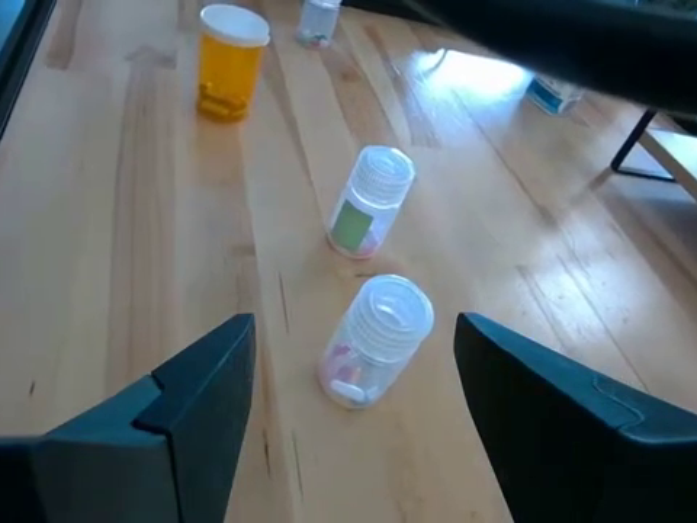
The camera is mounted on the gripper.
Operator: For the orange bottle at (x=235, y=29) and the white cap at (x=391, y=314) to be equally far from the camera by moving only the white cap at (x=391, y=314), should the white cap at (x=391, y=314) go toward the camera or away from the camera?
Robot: Away from the camera.
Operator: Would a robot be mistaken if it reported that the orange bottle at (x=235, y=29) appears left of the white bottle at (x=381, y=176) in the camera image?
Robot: No.
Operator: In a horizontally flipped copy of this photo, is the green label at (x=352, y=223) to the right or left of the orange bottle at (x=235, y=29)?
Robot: Left.
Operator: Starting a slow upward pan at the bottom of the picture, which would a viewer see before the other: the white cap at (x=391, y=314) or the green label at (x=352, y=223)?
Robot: The white cap.
